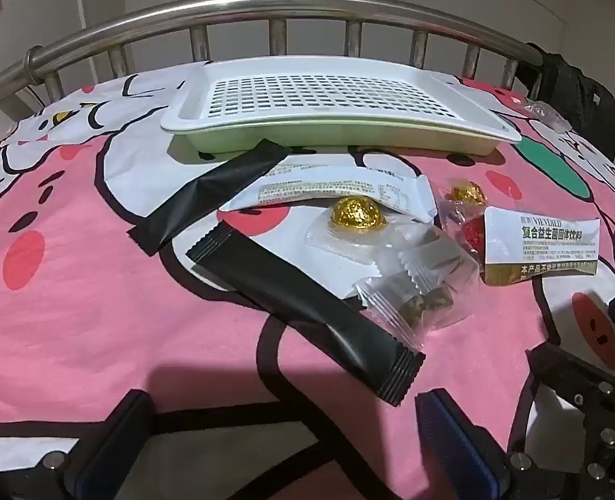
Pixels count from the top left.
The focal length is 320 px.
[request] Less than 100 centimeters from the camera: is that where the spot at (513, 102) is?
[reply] Yep.
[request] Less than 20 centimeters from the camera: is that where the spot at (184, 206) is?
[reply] Yep.
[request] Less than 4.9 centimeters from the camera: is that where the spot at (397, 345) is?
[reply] Nope.
